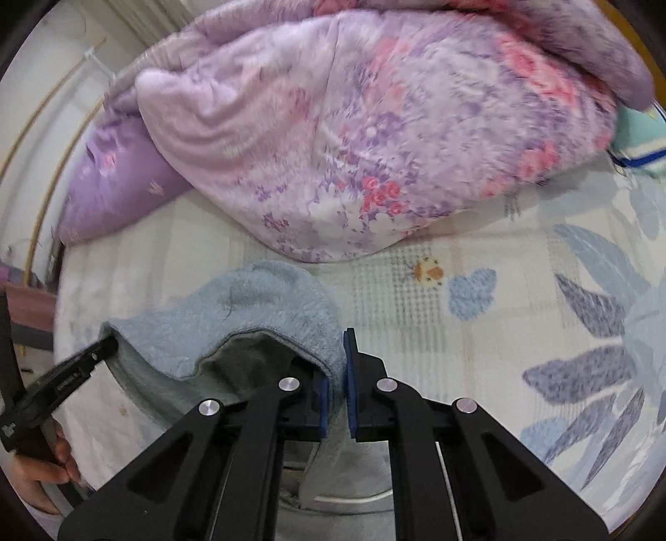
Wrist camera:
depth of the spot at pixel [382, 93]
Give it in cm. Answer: About 22.4 cm from the camera.
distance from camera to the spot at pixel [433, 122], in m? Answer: 0.210 m.
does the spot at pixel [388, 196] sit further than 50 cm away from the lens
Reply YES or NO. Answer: NO
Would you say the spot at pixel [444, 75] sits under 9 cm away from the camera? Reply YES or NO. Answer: NO
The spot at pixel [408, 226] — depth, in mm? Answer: Its depth is about 267 mm.
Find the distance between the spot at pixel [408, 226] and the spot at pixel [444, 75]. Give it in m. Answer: Best guess: 0.179 m.
